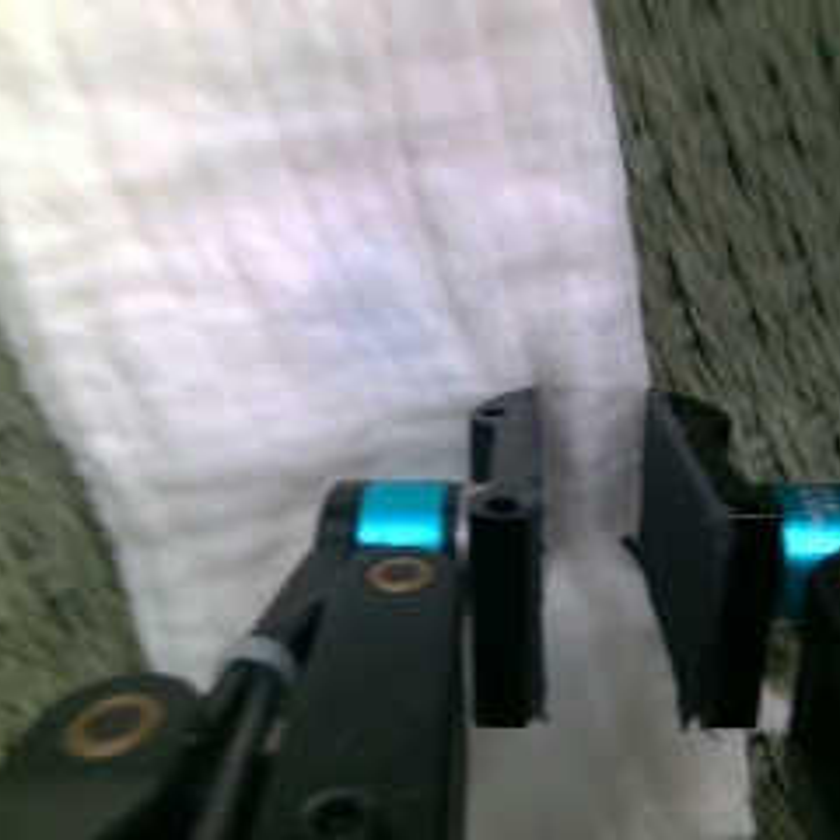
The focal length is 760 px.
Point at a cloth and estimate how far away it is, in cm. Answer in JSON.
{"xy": [302, 264], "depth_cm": 11.1}
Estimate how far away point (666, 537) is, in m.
0.091
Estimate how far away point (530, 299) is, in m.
0.116
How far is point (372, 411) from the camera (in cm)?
10.2
